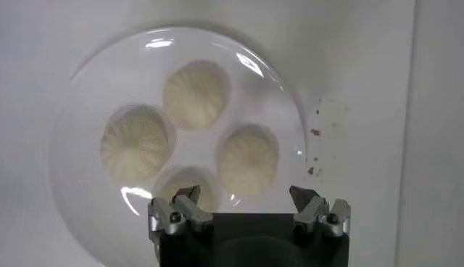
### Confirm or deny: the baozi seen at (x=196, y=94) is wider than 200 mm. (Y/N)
N.

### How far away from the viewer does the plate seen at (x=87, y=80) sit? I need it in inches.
About 10.9 in.

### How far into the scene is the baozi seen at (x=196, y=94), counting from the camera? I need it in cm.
About 30.9 cm.

